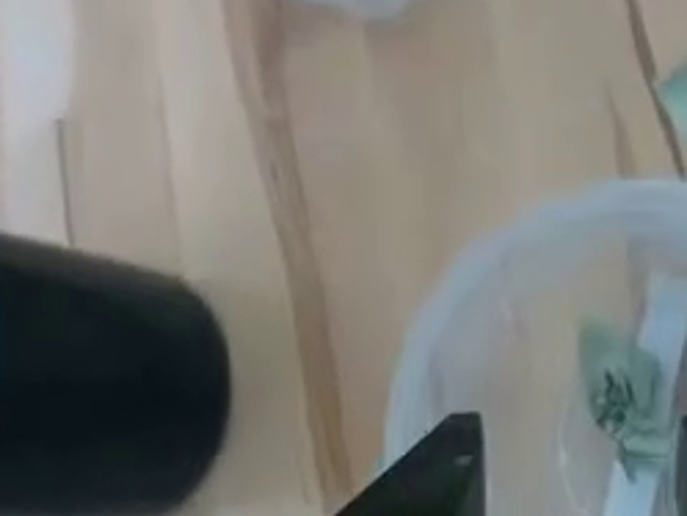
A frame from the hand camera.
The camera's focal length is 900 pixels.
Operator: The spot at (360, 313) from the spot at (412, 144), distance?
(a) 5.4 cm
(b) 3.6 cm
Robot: a
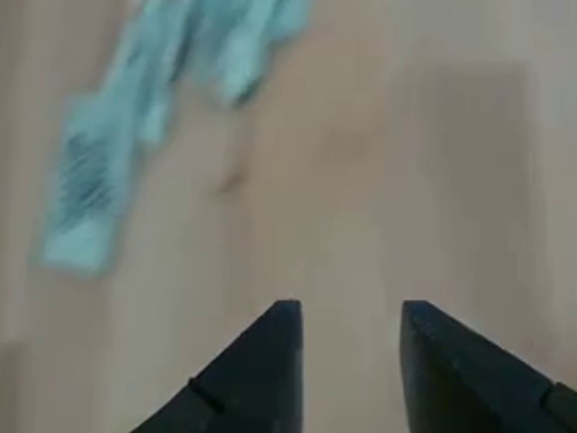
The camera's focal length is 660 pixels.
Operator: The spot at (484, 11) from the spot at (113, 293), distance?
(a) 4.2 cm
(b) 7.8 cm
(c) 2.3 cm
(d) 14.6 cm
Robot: d
